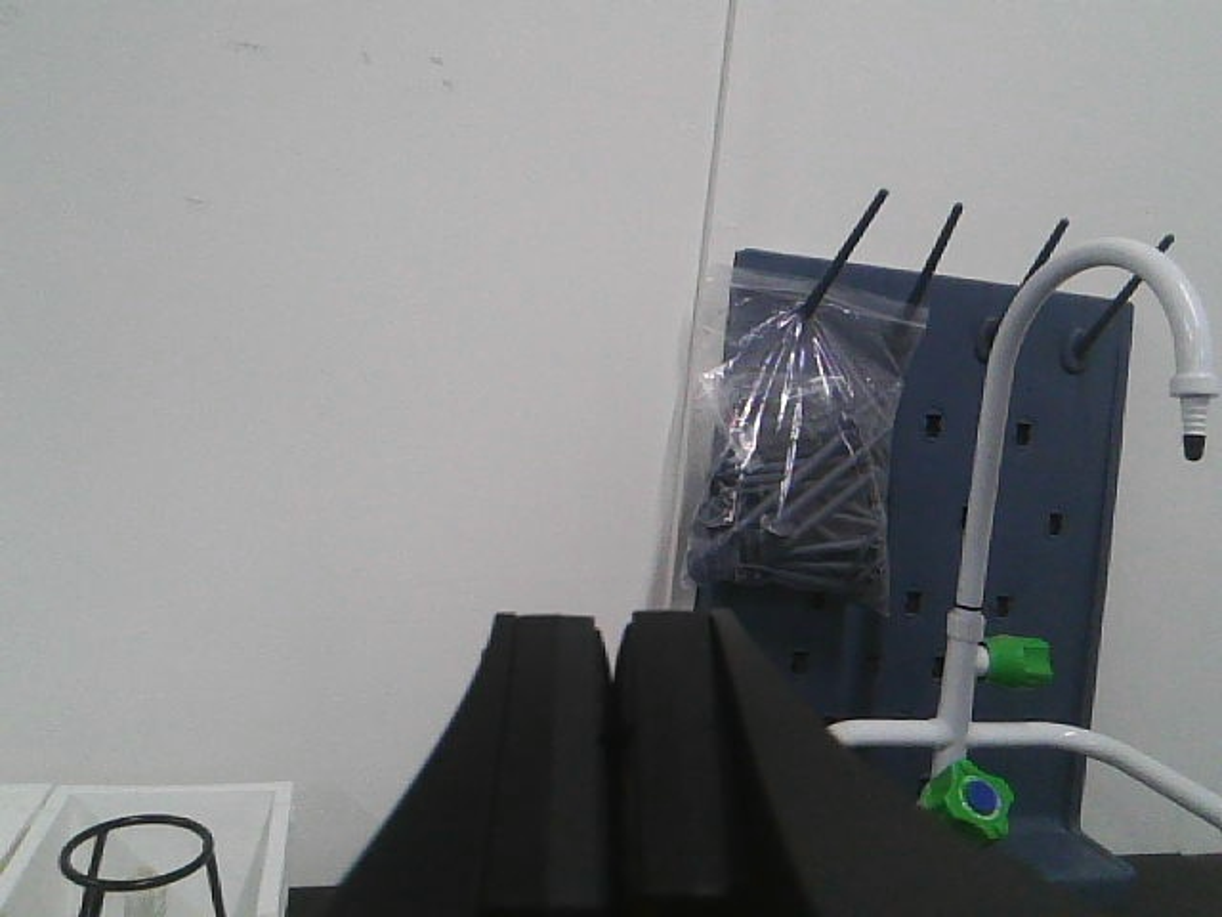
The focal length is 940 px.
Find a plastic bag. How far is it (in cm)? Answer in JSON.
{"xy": [804, 396], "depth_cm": 77.1}
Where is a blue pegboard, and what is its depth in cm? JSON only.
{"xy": [860, 663], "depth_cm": 83.7}
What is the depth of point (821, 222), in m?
0.820
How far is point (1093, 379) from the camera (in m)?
0.873
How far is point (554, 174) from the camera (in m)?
0.766
